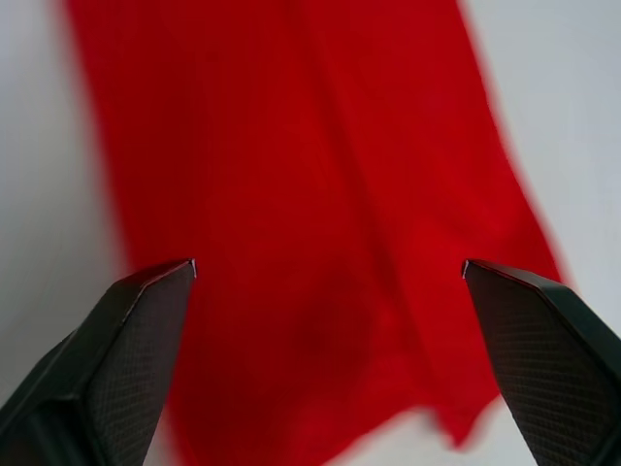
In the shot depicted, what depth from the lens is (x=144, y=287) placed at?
7.1 centimetres

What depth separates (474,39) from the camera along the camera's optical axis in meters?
0.18

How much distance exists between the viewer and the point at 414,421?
122 mm

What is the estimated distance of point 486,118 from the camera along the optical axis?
0.18m

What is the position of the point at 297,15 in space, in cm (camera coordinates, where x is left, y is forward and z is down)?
(0.5, 13.8, -7.8)

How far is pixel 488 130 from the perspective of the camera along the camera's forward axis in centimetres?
17.8

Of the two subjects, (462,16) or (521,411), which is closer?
(521,411)

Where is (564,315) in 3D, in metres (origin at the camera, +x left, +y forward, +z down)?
(-0.043, 0.064, 0.014)

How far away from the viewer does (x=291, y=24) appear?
0.14 meters

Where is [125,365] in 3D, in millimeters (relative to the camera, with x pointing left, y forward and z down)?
(31, 63, 22)

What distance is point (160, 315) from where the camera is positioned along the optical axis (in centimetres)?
7.7

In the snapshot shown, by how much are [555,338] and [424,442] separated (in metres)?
0.08

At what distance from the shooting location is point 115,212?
10.3cm

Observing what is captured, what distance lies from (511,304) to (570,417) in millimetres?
22

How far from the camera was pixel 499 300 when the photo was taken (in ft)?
0.28

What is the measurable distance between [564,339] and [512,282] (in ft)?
0.06

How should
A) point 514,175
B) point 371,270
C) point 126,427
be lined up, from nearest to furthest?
1. point 126,427
2. point 371,270
3. point 514,175

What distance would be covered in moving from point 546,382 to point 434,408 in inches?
2.57

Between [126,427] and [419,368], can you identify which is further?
[419,368]

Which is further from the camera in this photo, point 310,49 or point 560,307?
point 310,49

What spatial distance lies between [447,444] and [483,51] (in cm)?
17.4

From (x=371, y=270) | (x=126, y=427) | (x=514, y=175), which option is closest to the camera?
(x=126, y=427)
